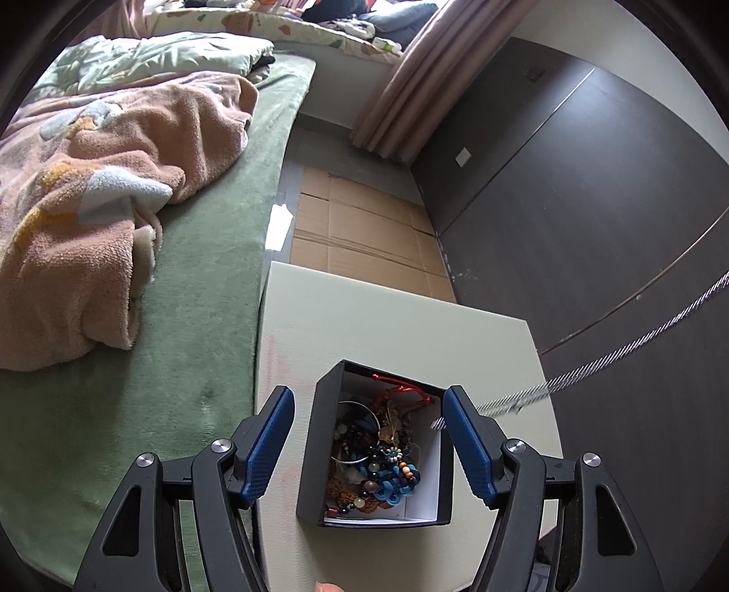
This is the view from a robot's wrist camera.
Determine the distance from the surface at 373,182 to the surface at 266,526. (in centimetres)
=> 148.2
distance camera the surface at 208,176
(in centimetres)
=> 27.6
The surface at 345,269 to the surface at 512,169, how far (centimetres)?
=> 79.1
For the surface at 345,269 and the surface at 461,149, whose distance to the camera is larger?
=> surface at 461,149
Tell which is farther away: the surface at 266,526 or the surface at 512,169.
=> surface at 512,169
